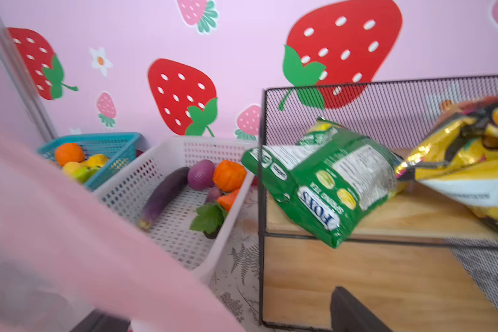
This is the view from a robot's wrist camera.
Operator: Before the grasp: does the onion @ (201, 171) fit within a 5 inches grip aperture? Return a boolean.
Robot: True
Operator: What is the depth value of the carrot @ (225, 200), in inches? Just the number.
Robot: 15.7
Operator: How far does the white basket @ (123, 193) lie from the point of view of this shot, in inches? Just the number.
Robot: 17.2
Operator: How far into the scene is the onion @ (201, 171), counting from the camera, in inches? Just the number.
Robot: 19.6
